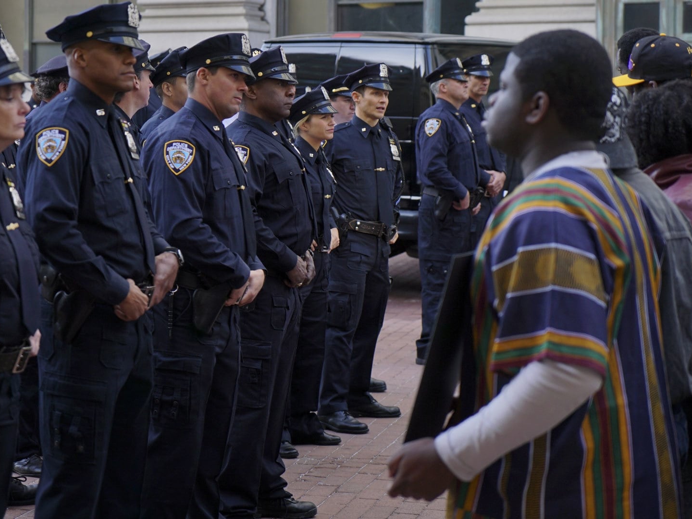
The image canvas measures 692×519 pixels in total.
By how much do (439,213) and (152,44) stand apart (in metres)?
7.15

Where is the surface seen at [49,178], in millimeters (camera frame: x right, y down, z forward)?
(-1079, -295, 3643)

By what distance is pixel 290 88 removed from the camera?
213 inches

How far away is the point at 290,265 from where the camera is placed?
16.3 feet

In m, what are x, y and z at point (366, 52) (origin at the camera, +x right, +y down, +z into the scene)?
(0.21, -2.12, 10.33)

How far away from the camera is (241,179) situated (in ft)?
15.0

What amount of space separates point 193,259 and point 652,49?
7.22 ft

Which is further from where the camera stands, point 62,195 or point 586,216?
point 62,195

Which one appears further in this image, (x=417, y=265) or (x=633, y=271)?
(x=417, y=265)

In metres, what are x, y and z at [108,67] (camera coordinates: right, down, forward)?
(-0.93, -0.75, 3.92)

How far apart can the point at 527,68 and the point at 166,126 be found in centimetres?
256

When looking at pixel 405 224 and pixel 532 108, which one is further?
pixel 405 224

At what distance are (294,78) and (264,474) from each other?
2.13m

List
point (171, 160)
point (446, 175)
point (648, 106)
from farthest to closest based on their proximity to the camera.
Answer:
point (446, 175)
point (171, 160)
point (648, 106)

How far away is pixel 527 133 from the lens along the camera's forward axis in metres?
2.26

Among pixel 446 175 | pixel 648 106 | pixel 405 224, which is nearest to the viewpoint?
pixel 648 106

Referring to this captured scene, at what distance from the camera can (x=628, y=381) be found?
2.21 meters

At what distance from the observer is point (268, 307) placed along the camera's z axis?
4.94 metres

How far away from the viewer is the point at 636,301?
7.27 ft

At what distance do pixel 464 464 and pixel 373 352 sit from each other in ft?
16.5

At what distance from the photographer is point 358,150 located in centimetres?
731

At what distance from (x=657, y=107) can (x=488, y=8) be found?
379 inches

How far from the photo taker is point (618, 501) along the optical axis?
2208 millimetres
